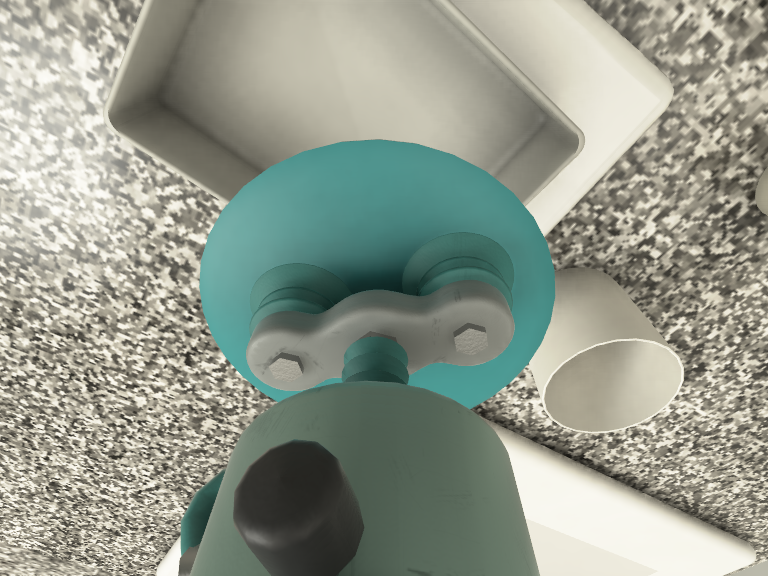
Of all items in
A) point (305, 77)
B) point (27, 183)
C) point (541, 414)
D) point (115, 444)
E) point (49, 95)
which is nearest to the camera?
point (305, 77)

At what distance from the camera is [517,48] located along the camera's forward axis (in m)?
0.223

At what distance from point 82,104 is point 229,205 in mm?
223

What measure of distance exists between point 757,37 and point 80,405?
588 mm

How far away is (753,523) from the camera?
1.708ft

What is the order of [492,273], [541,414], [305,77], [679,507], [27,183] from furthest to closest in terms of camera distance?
[679,507], [541,414], [27,183], [305,77], [492,273]

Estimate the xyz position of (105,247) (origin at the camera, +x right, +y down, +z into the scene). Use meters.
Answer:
(-0.206, -0.030, 0.321)

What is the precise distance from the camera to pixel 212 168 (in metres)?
0.224

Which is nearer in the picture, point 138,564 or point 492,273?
point 492,273

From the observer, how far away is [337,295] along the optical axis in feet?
0.424

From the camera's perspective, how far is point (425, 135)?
245 mm

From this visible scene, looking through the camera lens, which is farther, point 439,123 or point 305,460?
point 439,123

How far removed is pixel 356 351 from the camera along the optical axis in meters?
0.105

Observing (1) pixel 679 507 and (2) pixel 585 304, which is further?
(1) pixel 679 507

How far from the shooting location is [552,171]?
0.204 metres

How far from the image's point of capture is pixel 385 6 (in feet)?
0.693

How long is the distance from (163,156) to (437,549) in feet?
0.690

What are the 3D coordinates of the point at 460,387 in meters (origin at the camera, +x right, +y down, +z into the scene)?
(0.027, 0.035, 0.154)

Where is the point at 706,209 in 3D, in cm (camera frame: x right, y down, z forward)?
(22.0, -5.4, 29.7)

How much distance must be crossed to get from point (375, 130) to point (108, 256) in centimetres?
22.7

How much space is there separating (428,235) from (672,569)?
64.1 cm

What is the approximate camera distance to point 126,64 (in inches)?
7.11

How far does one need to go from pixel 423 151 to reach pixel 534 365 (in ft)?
0.743
